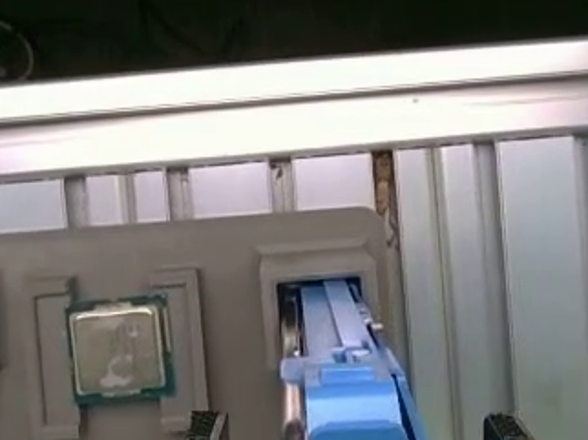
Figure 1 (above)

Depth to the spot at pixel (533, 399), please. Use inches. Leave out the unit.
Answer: 11.4
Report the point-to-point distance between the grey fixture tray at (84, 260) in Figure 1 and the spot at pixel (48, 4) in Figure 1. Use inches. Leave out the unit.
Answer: 36.5
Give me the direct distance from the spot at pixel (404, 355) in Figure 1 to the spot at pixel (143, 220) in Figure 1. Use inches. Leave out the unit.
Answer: 4.5
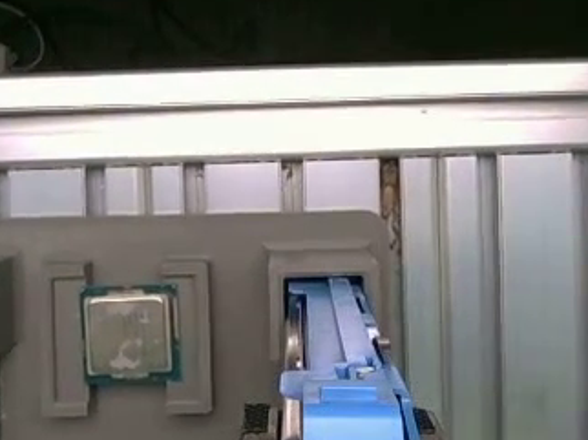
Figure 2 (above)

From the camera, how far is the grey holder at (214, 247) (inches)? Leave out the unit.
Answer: 11.4
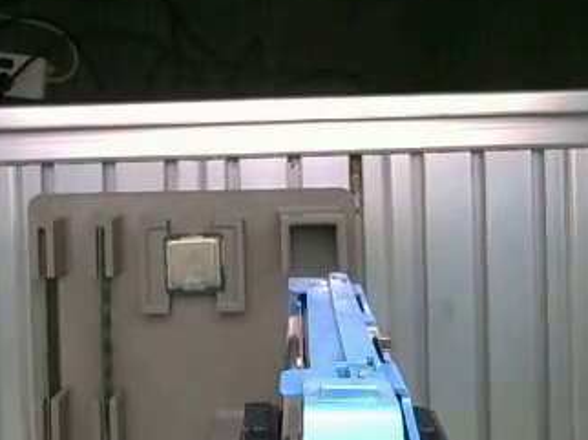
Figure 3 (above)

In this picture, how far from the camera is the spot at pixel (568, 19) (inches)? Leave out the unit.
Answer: 50.2
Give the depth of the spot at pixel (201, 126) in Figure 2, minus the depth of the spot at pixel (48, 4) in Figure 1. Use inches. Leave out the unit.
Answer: -31.1
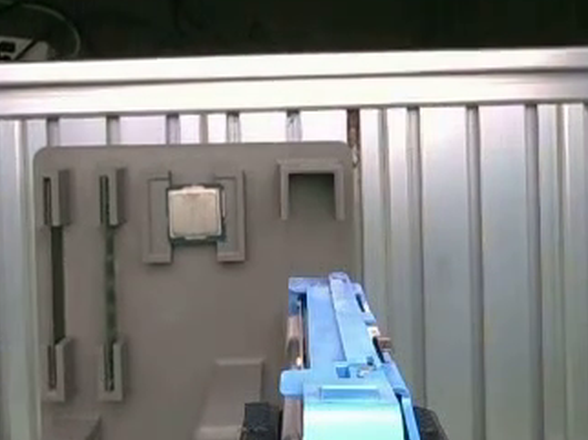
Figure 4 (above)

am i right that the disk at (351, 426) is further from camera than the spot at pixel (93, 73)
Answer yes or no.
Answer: No
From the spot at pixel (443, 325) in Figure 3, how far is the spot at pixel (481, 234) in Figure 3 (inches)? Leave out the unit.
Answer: 2.5
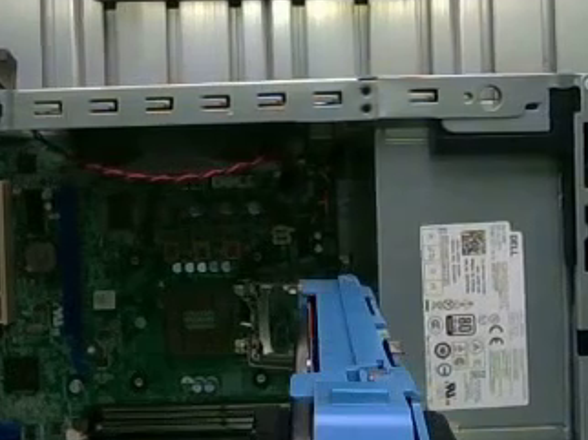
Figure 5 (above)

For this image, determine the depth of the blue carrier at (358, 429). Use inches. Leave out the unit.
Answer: 4.7
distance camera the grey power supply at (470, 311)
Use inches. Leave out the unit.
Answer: 12.0
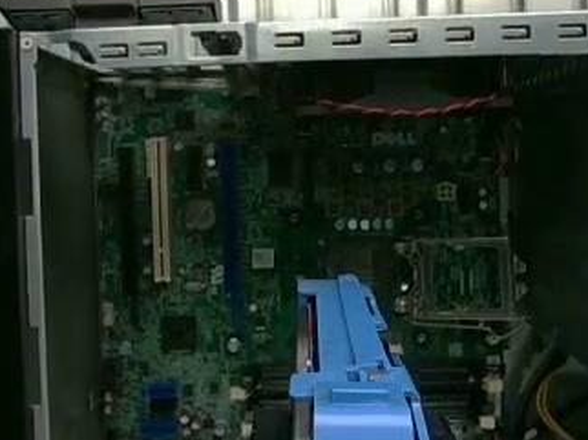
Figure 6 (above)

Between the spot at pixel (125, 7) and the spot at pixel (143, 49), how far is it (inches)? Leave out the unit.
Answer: 1.1
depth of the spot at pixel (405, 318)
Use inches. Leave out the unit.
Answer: 17.4
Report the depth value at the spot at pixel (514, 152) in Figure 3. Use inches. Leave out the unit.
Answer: 18.4
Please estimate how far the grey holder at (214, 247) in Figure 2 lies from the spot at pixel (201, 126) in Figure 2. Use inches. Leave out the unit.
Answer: 1.9
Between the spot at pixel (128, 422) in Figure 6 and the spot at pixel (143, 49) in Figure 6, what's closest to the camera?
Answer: spot at pixel (143, 49) in Figure 6
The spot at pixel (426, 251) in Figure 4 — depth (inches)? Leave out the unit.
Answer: 19.1
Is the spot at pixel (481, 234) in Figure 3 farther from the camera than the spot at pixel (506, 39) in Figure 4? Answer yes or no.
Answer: No
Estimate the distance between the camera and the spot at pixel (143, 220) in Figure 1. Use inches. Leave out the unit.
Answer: 11.1
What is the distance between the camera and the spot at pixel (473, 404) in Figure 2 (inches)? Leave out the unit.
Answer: 12.0
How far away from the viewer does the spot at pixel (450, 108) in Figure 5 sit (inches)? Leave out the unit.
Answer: 11.1
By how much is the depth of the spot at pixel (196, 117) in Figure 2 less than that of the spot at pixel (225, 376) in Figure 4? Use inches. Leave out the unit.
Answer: 6.3
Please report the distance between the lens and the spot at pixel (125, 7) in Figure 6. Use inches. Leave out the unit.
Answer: 11.5
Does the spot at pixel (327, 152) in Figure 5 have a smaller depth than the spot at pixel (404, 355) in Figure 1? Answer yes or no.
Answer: No
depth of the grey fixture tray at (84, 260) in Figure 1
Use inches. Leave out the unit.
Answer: 10.8
